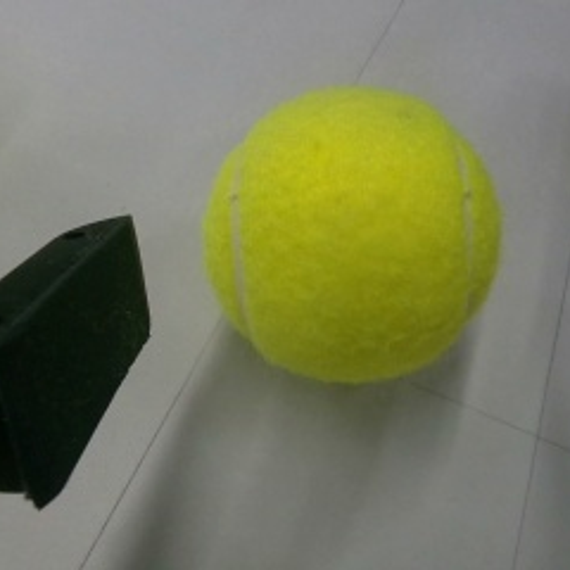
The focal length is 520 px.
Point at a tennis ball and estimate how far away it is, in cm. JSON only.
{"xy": [352, 217], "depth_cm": 8.9}
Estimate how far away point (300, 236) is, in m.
0.091
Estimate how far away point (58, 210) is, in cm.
15.0
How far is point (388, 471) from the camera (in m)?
0.130
